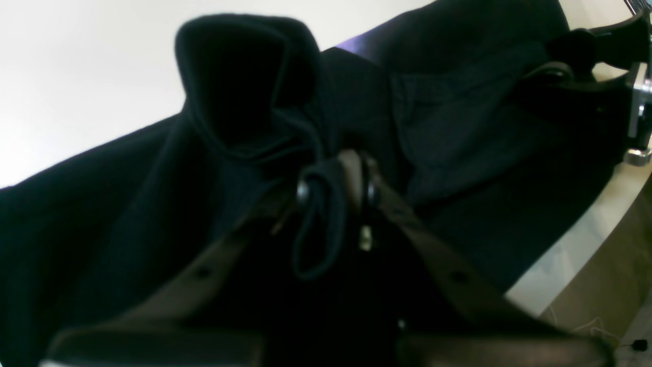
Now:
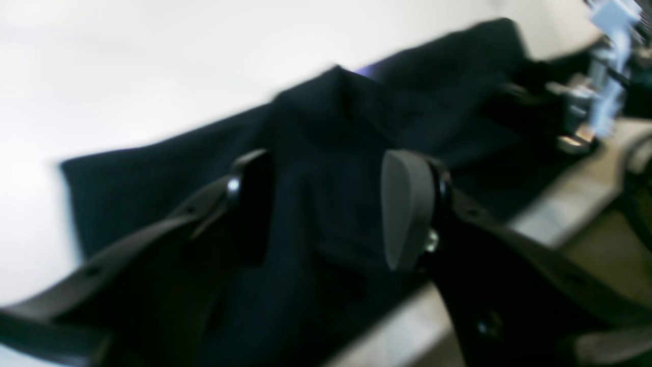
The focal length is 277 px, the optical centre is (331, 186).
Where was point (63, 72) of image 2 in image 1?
out of view
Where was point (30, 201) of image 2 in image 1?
out of view
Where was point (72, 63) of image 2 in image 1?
out of view
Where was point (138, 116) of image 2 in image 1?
[25, 163]
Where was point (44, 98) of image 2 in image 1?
out of view
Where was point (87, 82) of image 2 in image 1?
out of view
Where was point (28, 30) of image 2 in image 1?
out of view
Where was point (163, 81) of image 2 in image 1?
[61, 105]
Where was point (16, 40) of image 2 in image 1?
out of view
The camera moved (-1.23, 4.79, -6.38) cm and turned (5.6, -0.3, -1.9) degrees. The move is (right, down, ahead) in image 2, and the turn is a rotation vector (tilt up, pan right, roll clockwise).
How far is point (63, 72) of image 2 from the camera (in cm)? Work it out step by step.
Same point in image 1: out of view, so can't triangulate
Depth by eye ≈ 19.8 cm
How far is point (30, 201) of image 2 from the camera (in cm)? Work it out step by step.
Same point in image 1: out of view, so can't triangulate
Depth by eye ≈ 17.2 cm
